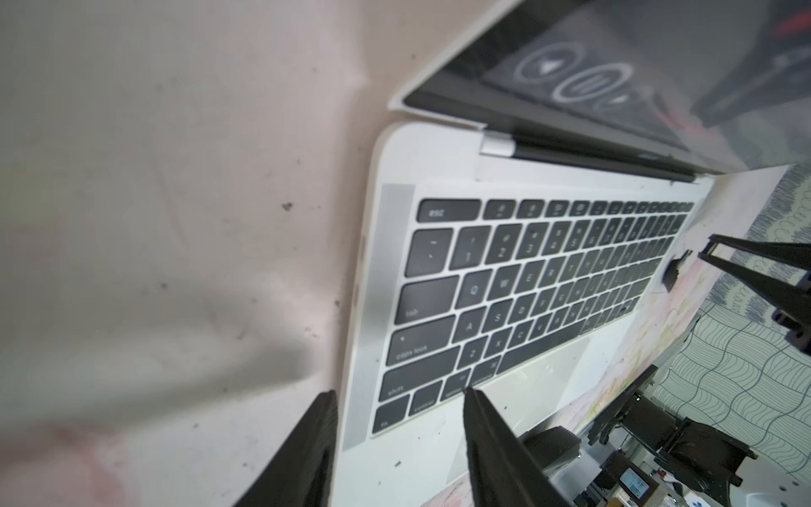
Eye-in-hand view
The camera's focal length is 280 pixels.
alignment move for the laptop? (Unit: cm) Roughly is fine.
5 right, 6 up
